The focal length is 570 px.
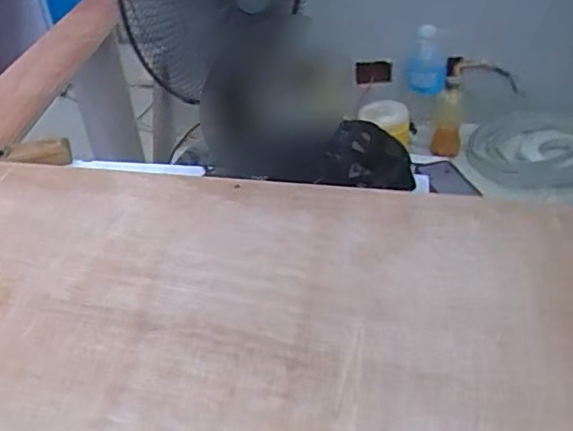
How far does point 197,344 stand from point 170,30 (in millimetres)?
622

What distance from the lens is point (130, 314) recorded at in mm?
565

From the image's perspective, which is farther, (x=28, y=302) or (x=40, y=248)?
(x=40, y=248)

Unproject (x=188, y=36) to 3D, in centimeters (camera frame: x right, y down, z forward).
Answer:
(-16.4, -29.7, 95.1)

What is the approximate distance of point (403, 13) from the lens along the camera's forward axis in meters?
1.177

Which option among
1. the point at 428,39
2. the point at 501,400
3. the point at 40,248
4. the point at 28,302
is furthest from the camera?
the point at 428,39

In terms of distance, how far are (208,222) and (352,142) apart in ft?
0.763

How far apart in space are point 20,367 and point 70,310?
70mm

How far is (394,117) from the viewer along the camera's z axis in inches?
39.76

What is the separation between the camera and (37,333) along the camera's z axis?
0.559 metres

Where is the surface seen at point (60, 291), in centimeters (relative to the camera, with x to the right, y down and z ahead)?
(-23.5, 7.9, 59.6)

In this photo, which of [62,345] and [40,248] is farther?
[40,248]

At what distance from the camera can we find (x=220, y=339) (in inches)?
20.98

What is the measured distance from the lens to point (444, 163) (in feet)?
3.711

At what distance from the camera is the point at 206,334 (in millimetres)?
539

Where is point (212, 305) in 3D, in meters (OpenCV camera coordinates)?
(-0.073, 0.089, 0.564)

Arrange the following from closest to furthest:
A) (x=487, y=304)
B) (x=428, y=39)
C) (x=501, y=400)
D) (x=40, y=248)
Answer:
(x=501, y=400) < (x=487, y=304) < (x=40, y=248) < (x=428, y=39)

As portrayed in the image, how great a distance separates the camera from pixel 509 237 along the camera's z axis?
1.916 feet

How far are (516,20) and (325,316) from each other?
920 mm

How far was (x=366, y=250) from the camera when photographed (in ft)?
1.955

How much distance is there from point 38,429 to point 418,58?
920 mm

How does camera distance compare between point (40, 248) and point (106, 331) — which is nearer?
point (106, 331)

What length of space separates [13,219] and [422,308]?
49.2 cm
